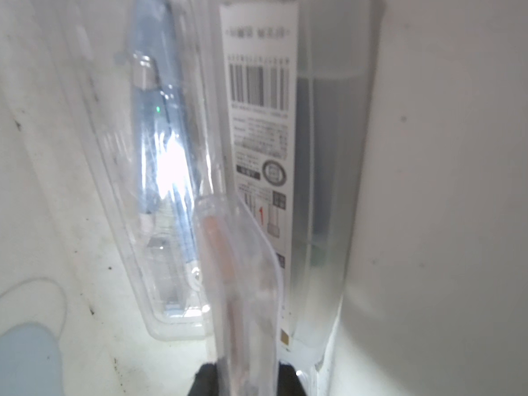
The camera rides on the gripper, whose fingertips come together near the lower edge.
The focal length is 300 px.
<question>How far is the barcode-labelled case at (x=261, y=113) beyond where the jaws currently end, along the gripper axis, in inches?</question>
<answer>1.0</answer>
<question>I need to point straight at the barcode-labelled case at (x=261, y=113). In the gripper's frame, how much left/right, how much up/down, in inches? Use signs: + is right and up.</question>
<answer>(0.1, 2.9)</answer>
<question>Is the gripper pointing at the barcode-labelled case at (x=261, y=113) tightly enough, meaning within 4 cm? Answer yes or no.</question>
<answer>no</answer>
